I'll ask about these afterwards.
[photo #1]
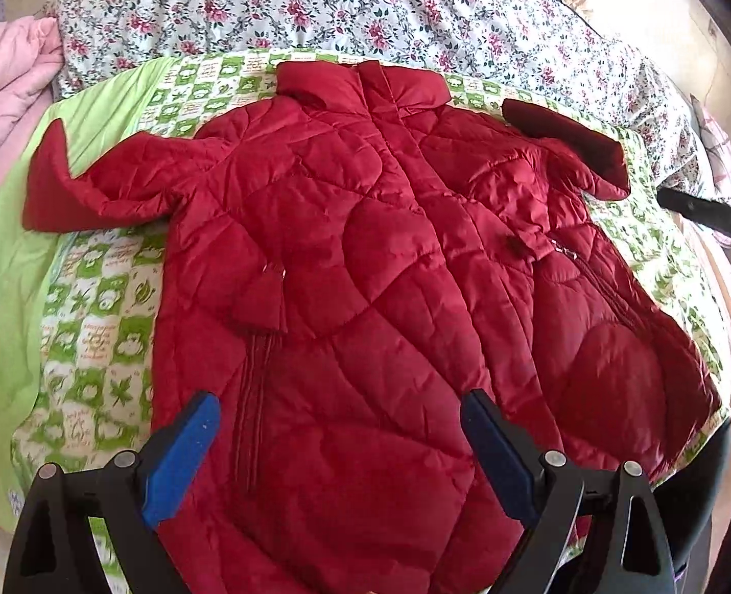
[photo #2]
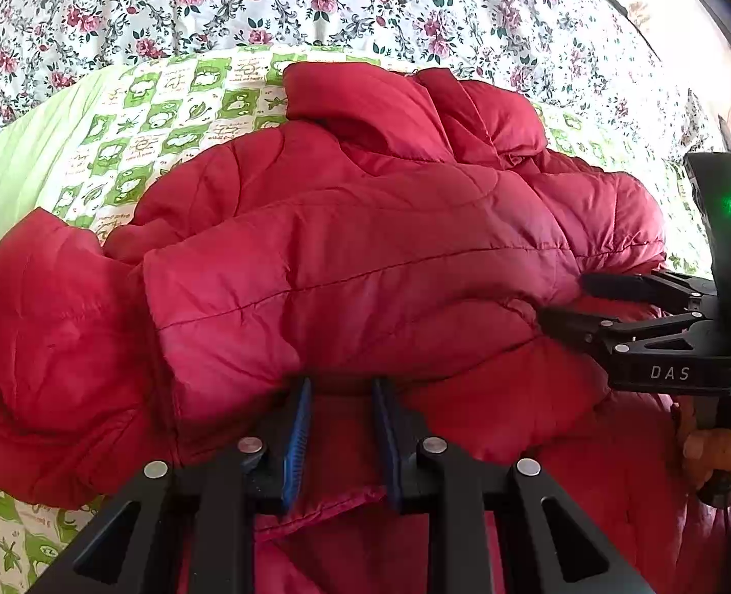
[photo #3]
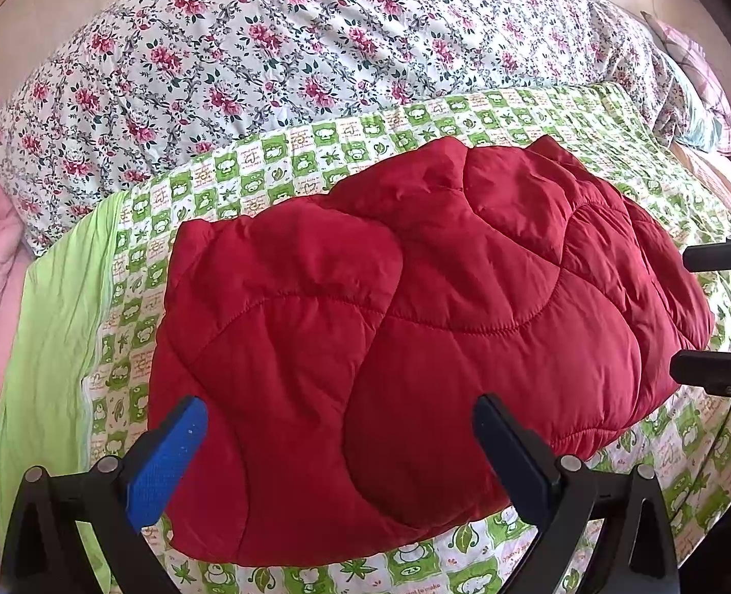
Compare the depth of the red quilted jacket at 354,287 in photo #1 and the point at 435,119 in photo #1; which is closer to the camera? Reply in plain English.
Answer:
Looking at the red quilted jacket at 354,287 in photo #1 and the point at 435,119 in photo #1, what sits nearer the lens is the red quilted jacket at 354,287 in photo #1.
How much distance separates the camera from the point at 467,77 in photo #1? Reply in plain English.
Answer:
Relative to the camera, the point at 467,77 in photo #1 sits at a depth of 48.1 cm.
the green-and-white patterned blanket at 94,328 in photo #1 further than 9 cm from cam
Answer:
yes
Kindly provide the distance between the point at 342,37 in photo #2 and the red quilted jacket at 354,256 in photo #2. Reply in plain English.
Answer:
The real-world distance between the point at 342,37 in photo #2 and the red quilted jacket at 354,256 in photo #2 is approximately 31.9 cm.
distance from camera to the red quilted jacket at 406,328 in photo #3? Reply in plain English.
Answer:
From where the picture was taken, the red quilted jacket at 406,328 in photo #3 is about 17.8 cm away.
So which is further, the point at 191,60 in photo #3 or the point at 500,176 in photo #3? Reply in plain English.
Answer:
Comparing the point at 191,60 in photo #3 with the point at 500,176 in photo #3, the object at greater depth is the point at 191,60 in photo #3.
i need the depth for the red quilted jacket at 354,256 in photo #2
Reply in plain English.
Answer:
The z-distance from the camera to the red quilted jacket at 354,256 in photo #2 is 11.6 cm.
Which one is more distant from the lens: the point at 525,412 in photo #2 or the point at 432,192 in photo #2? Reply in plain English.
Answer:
Given the point at 525,412 in photo #2 and the point at 432,192 in photo #2, the farther one from the lens is the point at 432,192 in photo #2.
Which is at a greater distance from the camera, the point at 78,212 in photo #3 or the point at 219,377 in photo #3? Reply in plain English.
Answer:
Looking at the point at 78,212 in photo #3 and the point at 219,377 in photo #3, the one further back is the point at 78,212 in photo #3.
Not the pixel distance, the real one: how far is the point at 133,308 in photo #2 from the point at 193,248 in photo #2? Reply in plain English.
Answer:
The real-world distance between the point at 133,308 in photo #2 and the point at 193,248 in photo #2 is approximately 3.7 cm.
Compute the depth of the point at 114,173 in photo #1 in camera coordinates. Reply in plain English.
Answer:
The point at 114,173 in photo #1 sits 24.0 cm from the camera.
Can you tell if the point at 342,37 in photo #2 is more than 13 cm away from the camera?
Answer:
yes
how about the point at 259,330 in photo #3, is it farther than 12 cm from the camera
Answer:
yes
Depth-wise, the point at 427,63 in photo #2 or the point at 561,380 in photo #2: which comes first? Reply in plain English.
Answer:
Between the point at 427,63 in photo #2 and the point at 561,380 in photo #2, the one that comes first in depth is the point at 561,380 in photo #2.
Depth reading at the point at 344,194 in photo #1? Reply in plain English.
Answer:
The point at 344,194 in photo #1 lies at roughly 26.9 cm from the camera.
